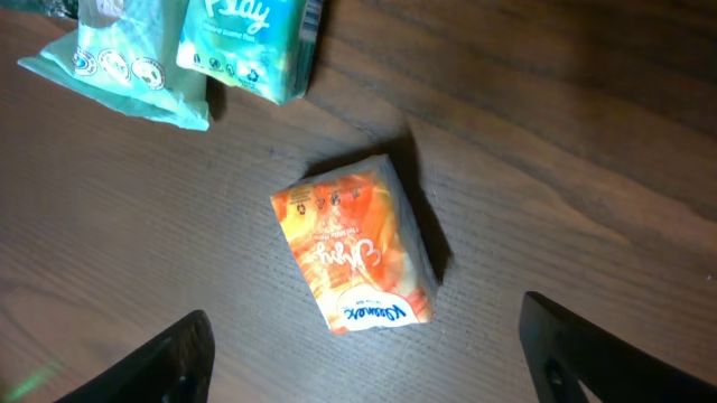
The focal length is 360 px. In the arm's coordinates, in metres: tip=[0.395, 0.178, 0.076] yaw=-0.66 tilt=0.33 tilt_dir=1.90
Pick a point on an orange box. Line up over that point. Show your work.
Orange box: at (347, 219)
Going straight down, the gripper lands at: (394, 252)
Error right in the image ≈ -0.018 m
Error up in the image ≈ 0.014 m
Image right, in the arm's axes = (cos(yaw), sin(yaw)) = (cos(-0.66), sin(-0.66)) = (0.790, -0.613)
Image up, in the arm's axes = (-sin(yaw), cos(yaw)) = (0.613, 0.790)
Move = error right · image right + error up · image up = -0.018 · (0.790, -0.613) + 0.014 · (0.613, 0.790) = (-0.006, 0.022) m
Target = tip + move = (0.395, 0.178) + (-0.006, 0.022) = (0.389, 0.200) m
Length of the move = √((-0.006)² + 0.022²) = 0.023 m
Lined up before moving (within 0.02 m)? 0.023 ≥ 0.02, so no
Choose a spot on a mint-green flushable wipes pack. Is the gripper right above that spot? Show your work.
Mint-green flushable wipes pack: at (248, 40)
Going straight down, the gripper lands at: (394, 252)
Error right in the image ≈ -0.057 m
Error up in the image ≈ 0.082 m
Image right, in the arm's axes = (cos(yaw), sin(yaw)) = (cos(-0.66), sin(-0.66)) = (0.790, -0.613)
Image up, in the arm's axes = (-sin(yaw), cos(yaw)) = (0.613, 0.790)
Move = error right · image right + error up · image up = -0.057 · (0.790, -0.613) + 0.082 · (0.613, 0.790) = (0.005, 0.100) m
Target = tip + move = (0.395, 0.178) + (0.005, 0.100) = (0.400, 0.278) m
Length of the move = √(0.005² + 0.100²) = 0.100 m
Lined up (within 0.02 m)? 0.100 ≥ 0.02, so no
